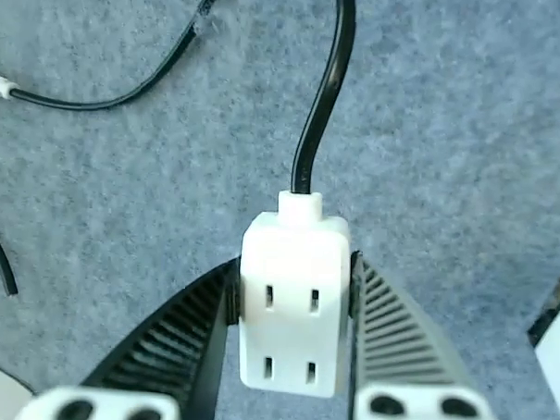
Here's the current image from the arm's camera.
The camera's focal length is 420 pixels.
How far is the white rectangular socket block at pixel (295, 321) from where the picture was taken?
Options: 12.9 cm | 24.6 cm
12.9 cm
Seen from the camera, which is farther off, point (131, 52) or point (381, 76)?
Options: point (381, 76) | point (131, 52)
point (131, 52)
Roughly how much farther back than point (176, 326) is point (234, 93)?
Options: 10.4 cm | 5.6 cm | 3.1 cm
10.4 cm
